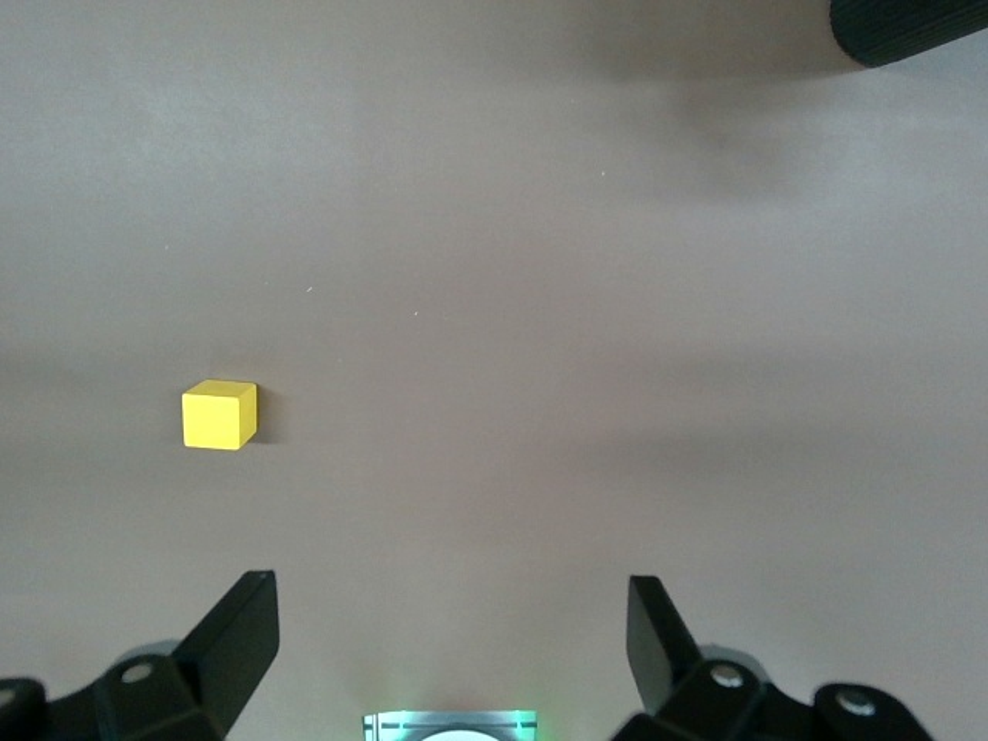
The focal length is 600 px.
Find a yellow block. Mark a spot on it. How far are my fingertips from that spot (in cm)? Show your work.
Where the fingertips would meet: pixel (458, 590), depth ~ 16.4 cm
Yellow block: pixel (218, 408), depth ~ 52.2 cm
Forward = object depth - fingertip depth = 52.2 - 16.4 = 35.8 cm
Right of the fingertips ~ -23.4 cm
Down from the fingertips ~ -2.9 cm
Straight-line distance = sqrt(forward**2 + right**2 + down**2) = sqrt(35.8**2 + (-23.4)**2 + (-2.9)**2) = 42.9 cm
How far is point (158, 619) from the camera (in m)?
0.628
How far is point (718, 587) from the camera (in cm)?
64.0
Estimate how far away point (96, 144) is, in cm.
50.9
